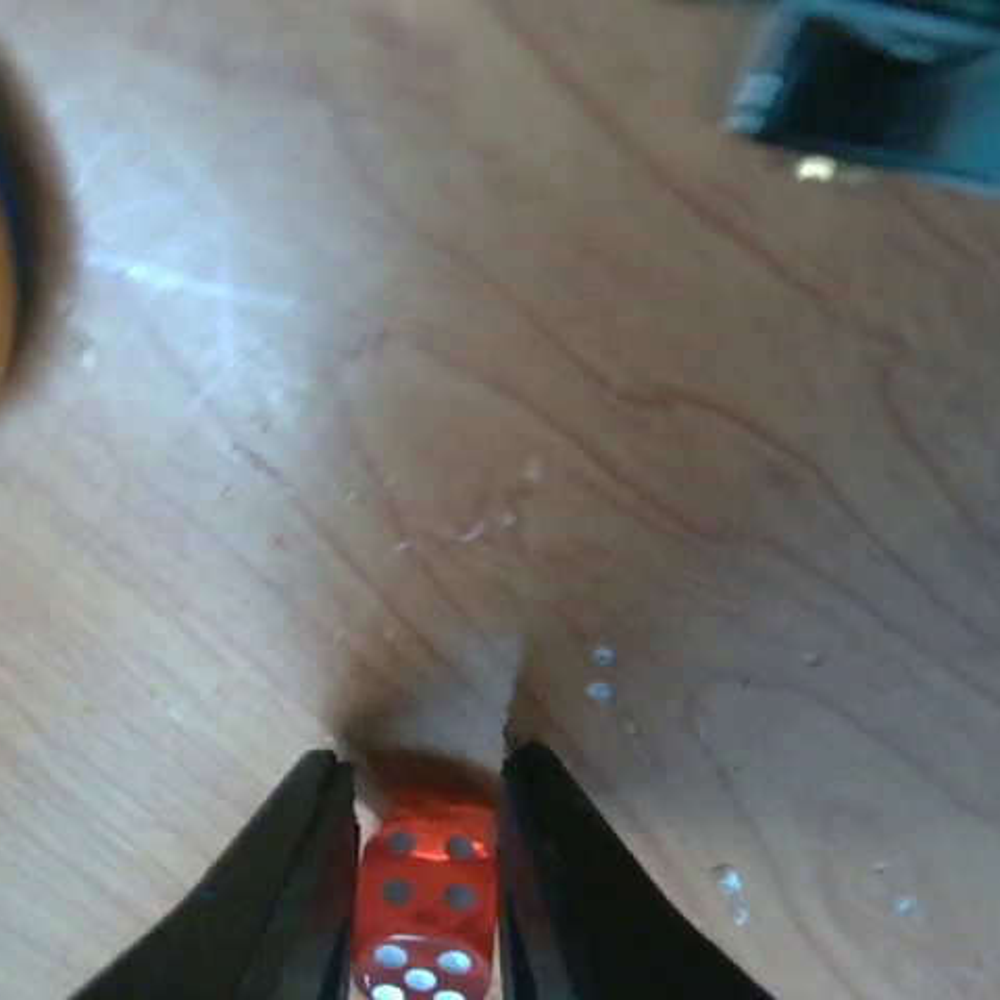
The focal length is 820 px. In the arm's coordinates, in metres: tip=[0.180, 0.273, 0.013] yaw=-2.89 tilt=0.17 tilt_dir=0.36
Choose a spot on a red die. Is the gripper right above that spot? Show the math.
Red die: at (428, 901)
Where the gripper would land: (427, 788)
Offset right in the picture ≈ 0.002 m
Offset up in the picture ≈ -0.004 m
Picture right, in the arm's axes = (cos(yaw), sin(yaw)) = (cos(-2.89), sin(-2.89)) = (-0.969, -0.249)
Picture up, in the arm's axes = (-sin(yaw), cos(yaw)) = (0.249, -0.969)
Move = offset right × picture right + offset up × picture up = 0.002 × (-0.969, -0.249) + (-0.004) × (0.249, -0.969) = (-0.003, 0.003) m
Target = tip + move = (0.180, 0.273) + (-0.003, 0.003) = (0.177, 0.276) m
Distance to move = √((-0.003)² + 0.003²) = 0.004 m
Lined up (within 0.02 m)? 0.004 < 0.02, so yes
